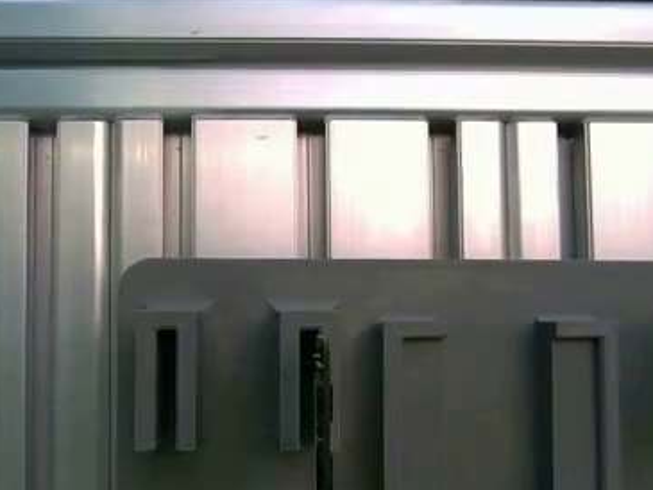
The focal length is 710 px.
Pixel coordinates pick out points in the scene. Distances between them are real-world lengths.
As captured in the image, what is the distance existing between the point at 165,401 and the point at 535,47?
0.151 metres

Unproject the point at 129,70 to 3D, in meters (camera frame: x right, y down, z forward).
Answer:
(-0.058, -0.052, 0.208)

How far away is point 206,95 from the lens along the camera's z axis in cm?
20.9

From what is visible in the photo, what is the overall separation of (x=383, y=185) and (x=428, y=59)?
41mm

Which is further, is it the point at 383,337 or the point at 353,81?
the point at 353,81

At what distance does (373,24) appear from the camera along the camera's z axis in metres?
0.215

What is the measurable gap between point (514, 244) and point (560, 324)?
0.030 m

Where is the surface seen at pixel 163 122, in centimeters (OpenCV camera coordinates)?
(-4.9, -3.6, 21.0)

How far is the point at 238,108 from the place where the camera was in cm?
21.0

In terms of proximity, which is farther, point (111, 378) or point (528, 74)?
point (528, 74)

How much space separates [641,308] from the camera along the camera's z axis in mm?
213

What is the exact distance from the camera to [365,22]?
215 mm

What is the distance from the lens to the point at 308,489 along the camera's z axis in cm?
19.6

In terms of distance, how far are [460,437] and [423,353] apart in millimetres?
29

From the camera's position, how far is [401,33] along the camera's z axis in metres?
0.216

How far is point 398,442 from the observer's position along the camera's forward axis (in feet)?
0.623

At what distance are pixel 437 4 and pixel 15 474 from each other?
18.5cm

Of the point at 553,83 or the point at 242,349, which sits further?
the point at 553,83

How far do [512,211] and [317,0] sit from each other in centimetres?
8.6

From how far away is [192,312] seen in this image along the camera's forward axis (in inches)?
6.99

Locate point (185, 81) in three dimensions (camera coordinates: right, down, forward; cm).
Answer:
(-4.2, -4.8, 20.9)
